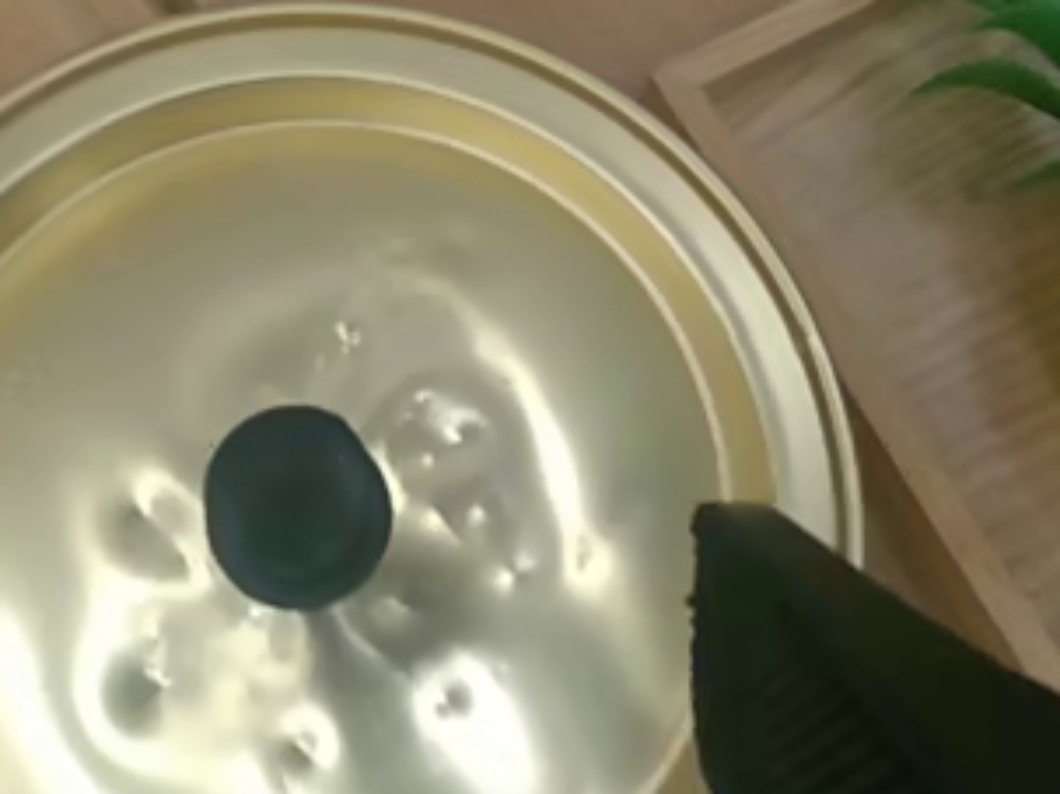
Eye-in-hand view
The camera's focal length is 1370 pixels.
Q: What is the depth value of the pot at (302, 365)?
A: It's about 216mm away.
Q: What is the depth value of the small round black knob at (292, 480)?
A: It's about 185mm away.
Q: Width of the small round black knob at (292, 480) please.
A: Something like 26mm.
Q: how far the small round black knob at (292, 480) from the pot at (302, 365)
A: I'd say 34mm.
